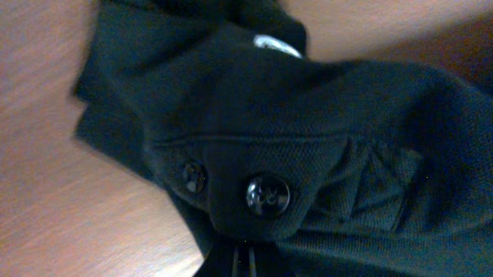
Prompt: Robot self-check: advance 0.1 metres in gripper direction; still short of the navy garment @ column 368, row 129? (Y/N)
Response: N.

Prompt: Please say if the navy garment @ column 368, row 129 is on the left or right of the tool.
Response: The navy garment @ column 368, row 129? right.

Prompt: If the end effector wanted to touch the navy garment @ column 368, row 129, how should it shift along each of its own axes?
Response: It's 0.059 metres to the right, 0.023 metres up and 0.040 metres forward.

